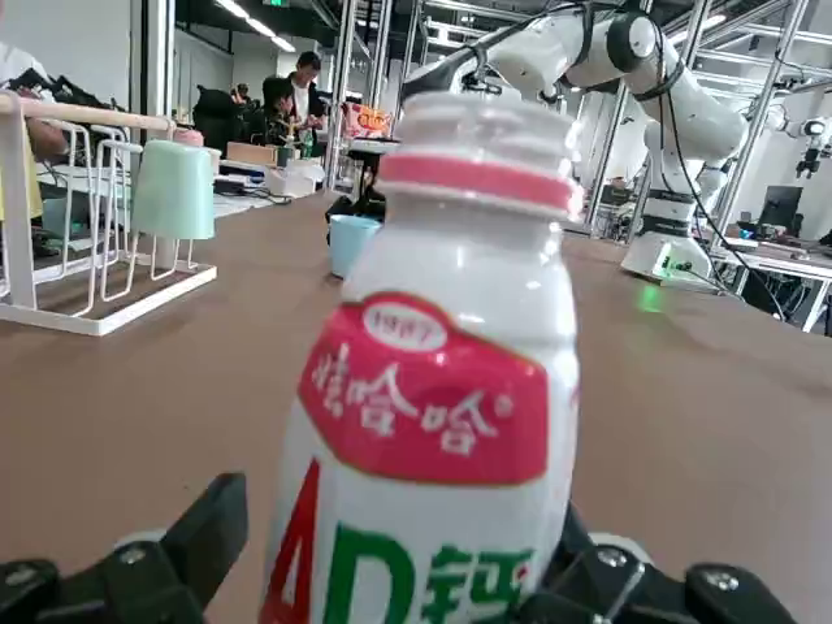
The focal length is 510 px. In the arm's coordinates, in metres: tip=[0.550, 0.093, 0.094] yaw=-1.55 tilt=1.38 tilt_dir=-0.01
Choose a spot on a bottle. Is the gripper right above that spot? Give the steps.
Bottle: at (441, 430)
Going straight down, the gripper lands: below the picture
Error right in the picture: about 0.005 m
Error up in the picture: about -0.065 m (measured parallel to the ground, though from here the point appears above the landing spot)
Picture right, in the arm's axes = (cos(yaw), sin(yaw)) = (cos(-1.55), sin(-1.55)) = (0.021, -1.000)
Picture up, in the arm's axes = (-sin(yaw), cos(yaw)) = (1.000, 0.021)
Move = error right * picture right + error up * picture up = 0.005 * (0.021, -1.000) + (-0.065) * (1.000, 0.021) = (-0.065, -0.006) m
New position = tip + move = (0.550, 0.093) + (-0.065, -0.006) = (0.485, 0.087) m
Distance to move = sqrt((-0.065)^2 + (-0.006)^2) = 0.065 m
Lined up (within 0.02 m)? 0.065 >= 0.02, so no
